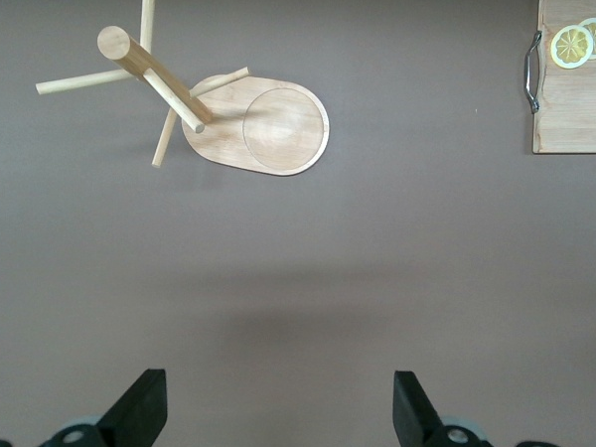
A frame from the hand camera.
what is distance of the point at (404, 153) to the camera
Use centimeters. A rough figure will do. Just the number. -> 58
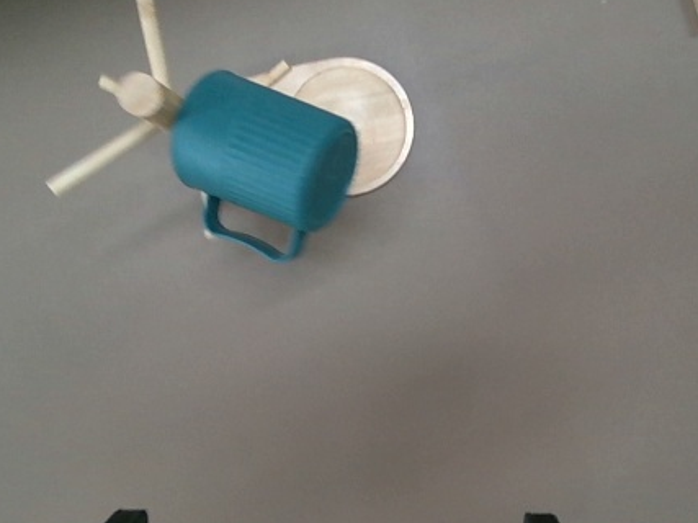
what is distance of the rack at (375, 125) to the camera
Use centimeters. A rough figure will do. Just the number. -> 64
